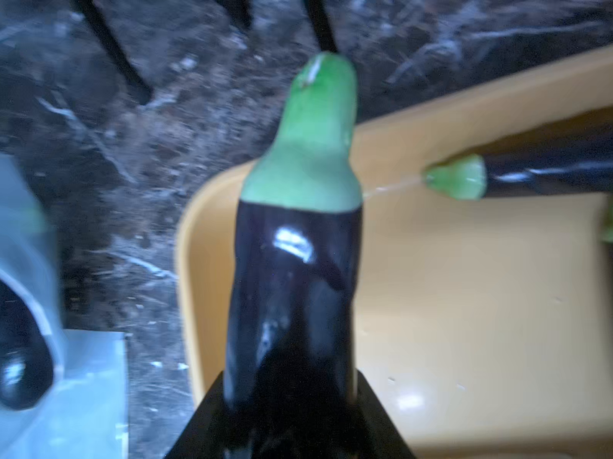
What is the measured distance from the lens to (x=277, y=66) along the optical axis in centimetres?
23.9

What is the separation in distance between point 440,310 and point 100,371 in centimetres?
32.1

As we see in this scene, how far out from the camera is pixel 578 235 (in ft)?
0.646

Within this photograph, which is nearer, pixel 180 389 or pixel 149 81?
pixel 180 389

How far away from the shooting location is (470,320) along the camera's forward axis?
202mm

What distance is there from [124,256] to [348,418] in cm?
26.7

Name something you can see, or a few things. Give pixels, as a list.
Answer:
- eggplant (293, 287)

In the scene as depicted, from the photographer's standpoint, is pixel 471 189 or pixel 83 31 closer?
pixel 471 189

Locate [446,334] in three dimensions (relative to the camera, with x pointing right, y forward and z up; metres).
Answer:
(0.105, 0.203, -0.075)

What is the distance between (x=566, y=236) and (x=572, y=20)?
15.1cm

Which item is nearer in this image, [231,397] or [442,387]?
[231,397]

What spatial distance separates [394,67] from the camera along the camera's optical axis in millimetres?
226

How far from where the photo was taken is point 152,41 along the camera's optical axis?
26.0cm

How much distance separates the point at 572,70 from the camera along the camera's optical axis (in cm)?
13.5

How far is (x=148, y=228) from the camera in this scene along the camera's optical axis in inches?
9.65

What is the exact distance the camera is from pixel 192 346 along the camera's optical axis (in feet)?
0.511

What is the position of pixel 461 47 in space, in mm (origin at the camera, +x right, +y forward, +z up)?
(122, 220, 135)

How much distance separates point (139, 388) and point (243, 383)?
25.0 cm
